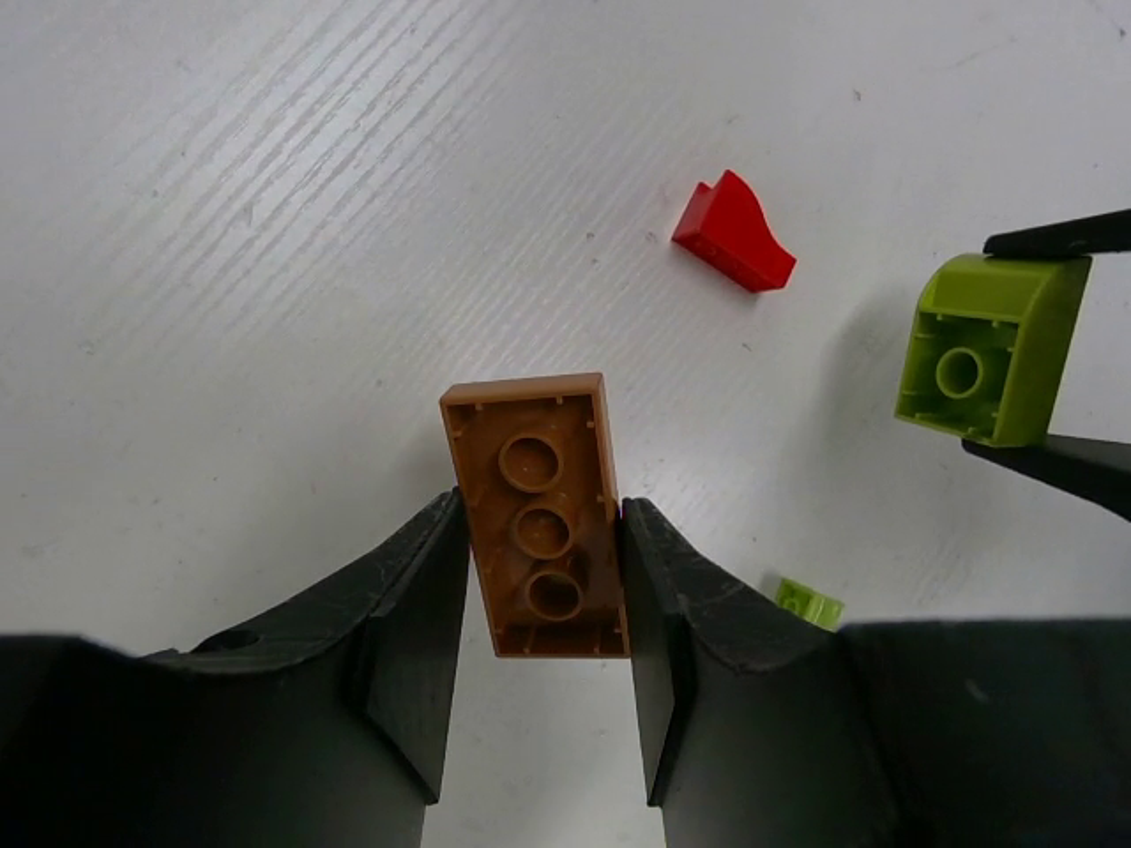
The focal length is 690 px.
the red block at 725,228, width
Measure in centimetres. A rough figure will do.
~2 cm
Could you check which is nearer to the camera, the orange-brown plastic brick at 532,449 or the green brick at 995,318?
The orange-brown plastic brick
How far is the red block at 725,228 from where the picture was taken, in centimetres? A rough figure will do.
~19 cm
